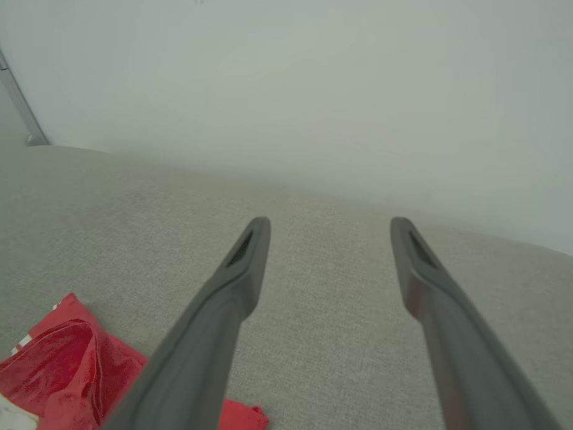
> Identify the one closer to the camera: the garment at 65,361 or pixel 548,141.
The garment at 65,361
